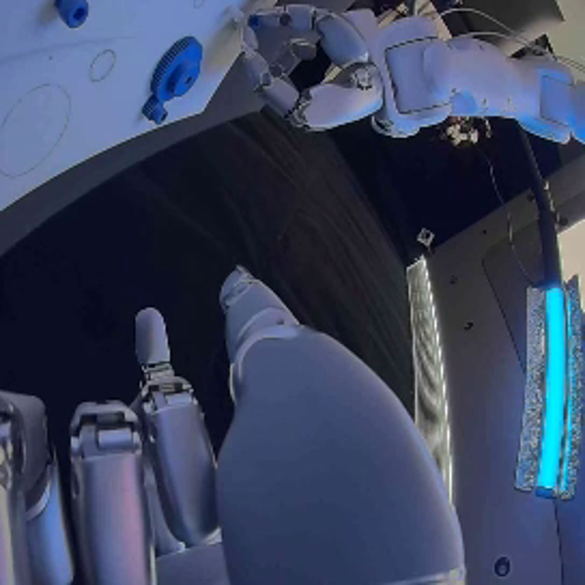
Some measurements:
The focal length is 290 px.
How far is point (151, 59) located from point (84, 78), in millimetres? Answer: I'd say 84 millimetres.
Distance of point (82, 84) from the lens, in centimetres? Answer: The camera is 18.8 centimetres from point (82, 84).
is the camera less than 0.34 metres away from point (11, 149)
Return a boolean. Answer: true
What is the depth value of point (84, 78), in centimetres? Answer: 18.6 centimetres.
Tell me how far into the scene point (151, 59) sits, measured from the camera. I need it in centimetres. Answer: I'd say 25.0 centimetres.
